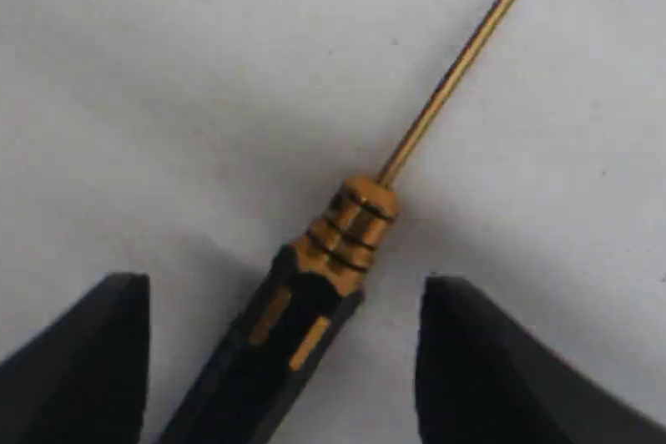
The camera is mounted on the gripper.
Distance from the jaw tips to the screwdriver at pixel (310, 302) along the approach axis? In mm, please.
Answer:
18 millimeters.
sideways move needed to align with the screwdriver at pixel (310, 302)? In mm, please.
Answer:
Right: 5 millimeters.
